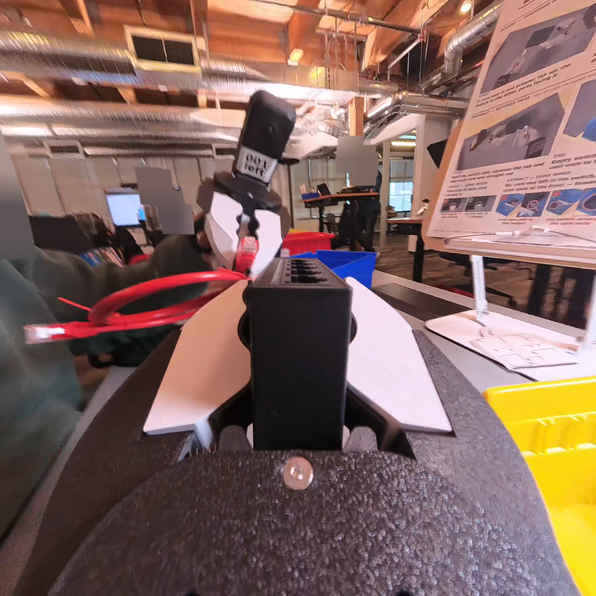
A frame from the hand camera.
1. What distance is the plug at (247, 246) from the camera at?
Approximately 0.167 metres.
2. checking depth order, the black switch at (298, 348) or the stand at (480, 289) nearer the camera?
The black switch.
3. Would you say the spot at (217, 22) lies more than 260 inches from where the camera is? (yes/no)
No.
